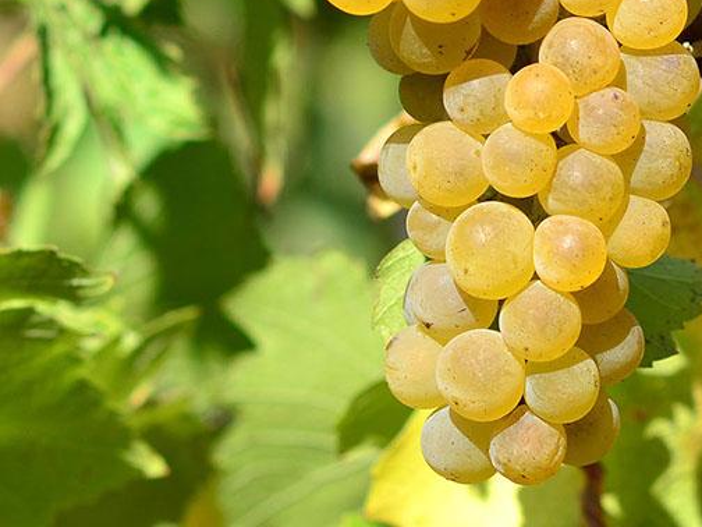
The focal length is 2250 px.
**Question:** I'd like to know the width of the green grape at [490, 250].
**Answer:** about 16 mm

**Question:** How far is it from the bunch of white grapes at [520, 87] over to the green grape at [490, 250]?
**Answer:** about 28 mm

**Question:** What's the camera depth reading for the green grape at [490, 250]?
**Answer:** about 377 mm

